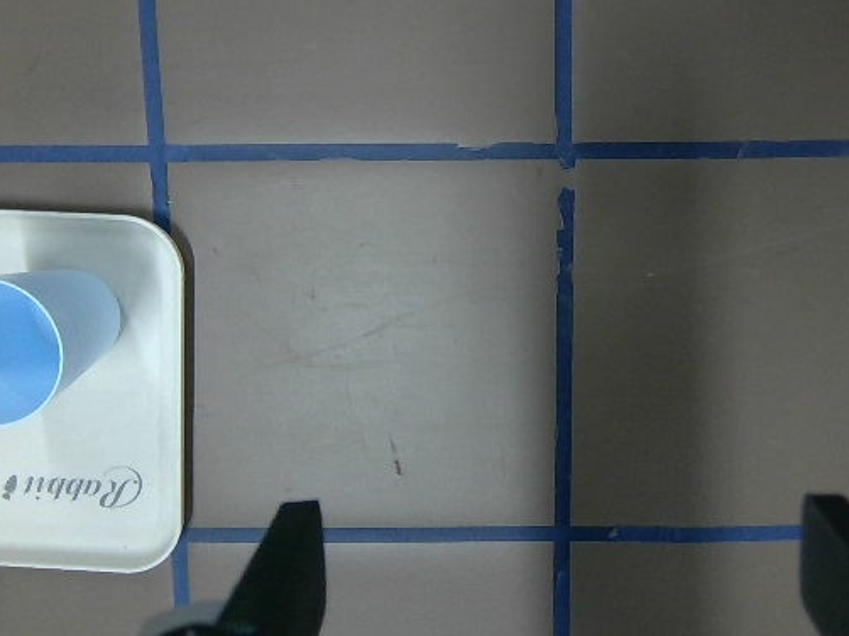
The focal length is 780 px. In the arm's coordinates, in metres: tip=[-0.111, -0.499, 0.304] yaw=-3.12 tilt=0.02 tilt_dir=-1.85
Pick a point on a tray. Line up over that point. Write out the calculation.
Tray: pixel (73, 487)
Where the gripper would land: (518, 281)
Error right in the picture: about -0.278 m
Error up in the picture: about -0.126 m
Picture right, in the arm's axes = (cos(yaw), sin(yaw)) = (cos(-3.12), sin(-3.12)) = (-1.000, -0.022)
Picture up, in the arm's axes = (-sin(yaw), cos(yaw)) = (0.022, -1.000)
Move = error right * picture right + error up * picture up = -0.278 * (-1.000, -0.022) + (-0.126) * (0.022, -1.000) = (0.275, 0.132) m
Goal = tip + move = (-0.111, -0.499) + (0.275, 0.132) = (0.164, -0.367) m
Length of the move = sqrt(0.275^2 + 0.132^2) = 0.305 m
Lined up to begin with (within 0.02 m)? 0.305 >= 0.02, so no
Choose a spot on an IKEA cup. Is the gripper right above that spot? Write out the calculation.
IKEA cup: pixel (27, 330)
Where the gripper would land: (518, 281)
Error right in the picture: about -0.287 m
Error up in the picture: about -0.022 m
Picture right, in the arm's axes = (cos(yaw), sin(yaw)) = (cos(-3.12), sin(-3.12)) = (-1.000, -0.022)
Picture up, in the arm's axes = (-sin(yaw), cos(yaw)) = (0.022, -1.000)
Move = error right * picture right + error up * picture up = -0.287 * (-1.000, -0.022) + (-0.022) * (0.022, -1.000) = (0.287, 0.028) m
Goal = tip + move = (-0.111, -0.499) + (0.287, 0.028) = (0.176, -0.471) m
Length of the move = sqrt(0.287^2 + 0.028^2) = 0.288 m
Lined up (within 0.02 m)? 0.288 >= 0.02, so no
